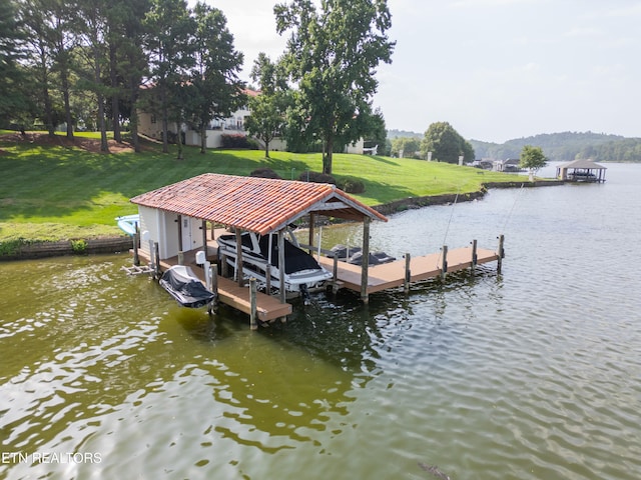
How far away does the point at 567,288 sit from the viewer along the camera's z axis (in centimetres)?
2014

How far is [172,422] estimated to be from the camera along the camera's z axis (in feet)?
32.7

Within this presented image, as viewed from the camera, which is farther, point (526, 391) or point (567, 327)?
point (567, 327)

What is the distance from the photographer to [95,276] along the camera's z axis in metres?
20.3

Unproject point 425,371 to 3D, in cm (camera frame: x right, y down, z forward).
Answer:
(304, 383, 1249)

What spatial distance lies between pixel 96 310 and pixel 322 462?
11505 millimetres

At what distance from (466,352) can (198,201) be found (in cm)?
1224

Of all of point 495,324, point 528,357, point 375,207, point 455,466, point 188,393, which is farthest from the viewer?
point 375,207

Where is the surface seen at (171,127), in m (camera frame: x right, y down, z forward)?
(-21.47, -16.27, 62.03)

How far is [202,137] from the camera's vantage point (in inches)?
2128

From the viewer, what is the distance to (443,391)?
11484 millimetres

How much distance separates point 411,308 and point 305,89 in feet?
103

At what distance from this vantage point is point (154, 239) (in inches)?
830

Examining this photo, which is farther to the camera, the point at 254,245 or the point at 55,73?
the point at 55,73

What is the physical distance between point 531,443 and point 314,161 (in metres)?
51.5

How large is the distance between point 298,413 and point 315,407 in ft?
1.66

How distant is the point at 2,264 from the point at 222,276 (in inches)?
478

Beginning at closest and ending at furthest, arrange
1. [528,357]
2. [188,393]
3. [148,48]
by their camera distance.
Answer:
[188,393]
[528,357]
[148,48]

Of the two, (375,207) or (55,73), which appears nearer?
(375,207)

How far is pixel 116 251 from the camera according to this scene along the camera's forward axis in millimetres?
24797

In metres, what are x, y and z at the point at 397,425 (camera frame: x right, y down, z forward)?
(1.79, 4.35, 10.05)

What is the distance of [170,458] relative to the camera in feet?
28.9

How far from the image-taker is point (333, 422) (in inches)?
398
